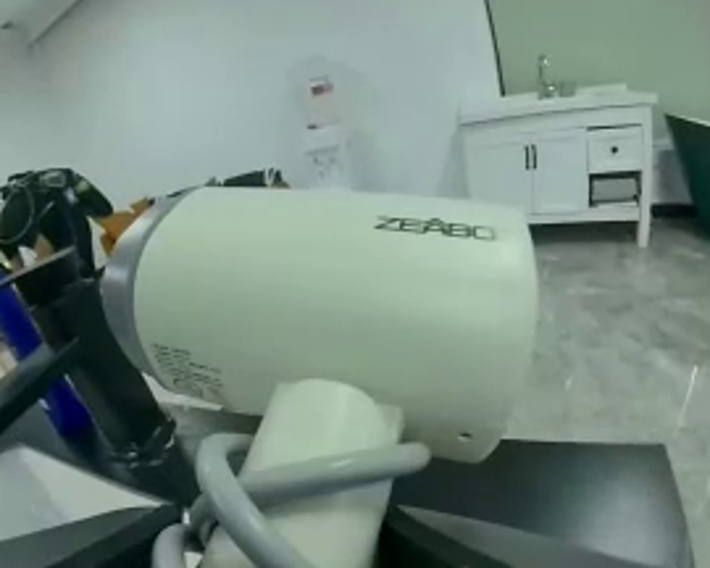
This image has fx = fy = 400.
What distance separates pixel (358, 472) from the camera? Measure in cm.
7.5 centimetres.
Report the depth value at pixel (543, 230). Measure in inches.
95.5 inches.
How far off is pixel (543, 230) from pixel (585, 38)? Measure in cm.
118.7 centimetres.
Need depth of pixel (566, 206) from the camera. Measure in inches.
82.6 inches.
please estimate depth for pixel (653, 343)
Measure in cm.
136.7 centimetres.
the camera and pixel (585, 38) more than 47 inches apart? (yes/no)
Yes.
